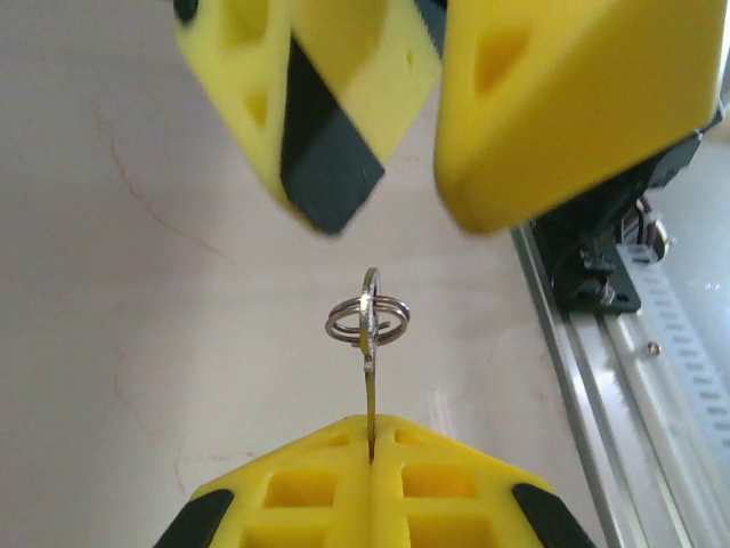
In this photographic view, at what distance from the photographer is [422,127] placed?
0.42m

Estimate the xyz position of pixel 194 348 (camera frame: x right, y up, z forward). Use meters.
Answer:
(-0.097, -0.043, 0.254)

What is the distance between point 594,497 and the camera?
10.11 inches

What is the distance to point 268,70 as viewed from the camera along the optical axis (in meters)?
0.06

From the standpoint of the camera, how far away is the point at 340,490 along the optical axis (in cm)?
6.5

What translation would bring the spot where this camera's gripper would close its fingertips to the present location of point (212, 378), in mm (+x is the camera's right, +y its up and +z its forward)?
(-86, -23, 153)

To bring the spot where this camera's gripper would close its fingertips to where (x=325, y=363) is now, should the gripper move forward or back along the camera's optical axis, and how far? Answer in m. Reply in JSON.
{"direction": "forward", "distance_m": 0.173}

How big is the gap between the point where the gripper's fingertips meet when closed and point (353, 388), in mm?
171

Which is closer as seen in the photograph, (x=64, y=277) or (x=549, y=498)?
(x=549, y=498)

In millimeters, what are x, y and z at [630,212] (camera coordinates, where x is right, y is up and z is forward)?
(239, 55, 402)

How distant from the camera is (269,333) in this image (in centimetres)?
27.0

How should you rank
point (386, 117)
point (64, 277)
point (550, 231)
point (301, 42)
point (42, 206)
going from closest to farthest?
point (301, 42), point (386, 117), point (64, 277), point (42, 206), point (550, 231)

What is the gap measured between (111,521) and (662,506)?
29.6cm

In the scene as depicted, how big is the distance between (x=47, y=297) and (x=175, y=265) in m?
0.07

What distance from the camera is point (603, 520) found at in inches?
9.79

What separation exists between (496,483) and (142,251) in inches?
10.77

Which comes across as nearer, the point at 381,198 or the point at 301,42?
the point at 301,42

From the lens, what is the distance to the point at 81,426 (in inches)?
8.60

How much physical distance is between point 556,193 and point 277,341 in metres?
0.23

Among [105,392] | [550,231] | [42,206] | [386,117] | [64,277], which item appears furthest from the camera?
[550,231]

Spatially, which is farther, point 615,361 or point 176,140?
point 176,140

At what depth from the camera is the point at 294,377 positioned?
25.8 centimetres

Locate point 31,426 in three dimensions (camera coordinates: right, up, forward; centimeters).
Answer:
(-16.1, -7.4, 21.4)

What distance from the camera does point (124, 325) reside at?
252 mm

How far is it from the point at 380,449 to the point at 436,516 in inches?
0.73

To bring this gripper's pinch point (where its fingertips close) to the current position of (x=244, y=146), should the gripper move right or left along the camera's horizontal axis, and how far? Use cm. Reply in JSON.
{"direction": "left", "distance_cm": 1.9}

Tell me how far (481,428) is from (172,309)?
0.20m
